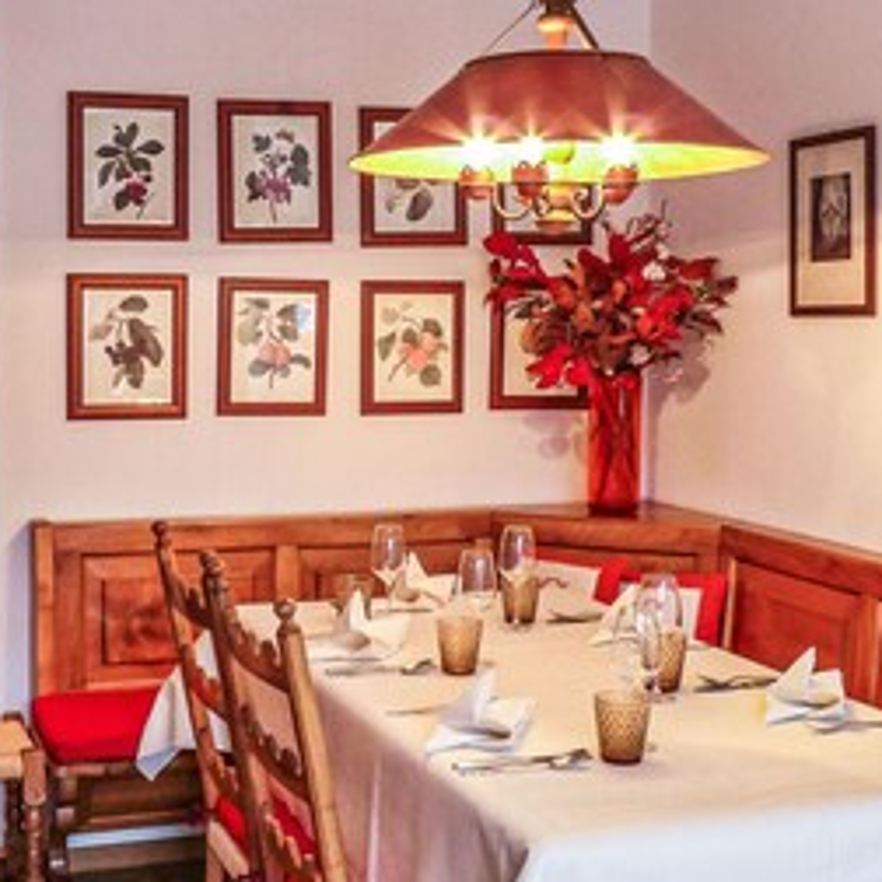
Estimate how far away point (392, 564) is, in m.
3.342
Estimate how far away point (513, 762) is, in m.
2.375
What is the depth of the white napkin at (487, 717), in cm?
249.6
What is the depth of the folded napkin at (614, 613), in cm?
297.9
